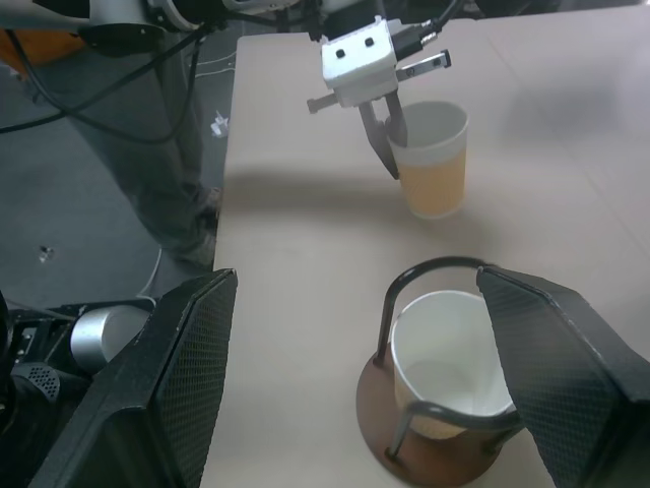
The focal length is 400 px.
Ranking the spot at pixel (442, 311) and the spot at pixel (265, 182) by depth, the farther comes out as the spot at pixel (265, 182).
Ranking the spot at pixel (488, 60) and the spot at pixel (438, 384) by depth, the farther comes out as the spot at pixel (488, 60).
Ranking the spot at pixel (303, 388) and the spot at pixel (517, 377) by depth, the farther comes out as the spot at pixel (303, 388).
The estimated depth of the spot at pixel (353, 298) from the camera is 33.9 centimeters.
A straight line from the spot at pixel (438, 384) to the spot at pixel (353, 298) would be 9.4 centimeters long.
Between the spot at pixel (442, 311) and the spot at pixel (488, 60), the distance is 46.0 centimeters.
As the crow flies, the spot at pixel (265, 182) to the spot at pixel (303, 388) is 22.3 centimeters.
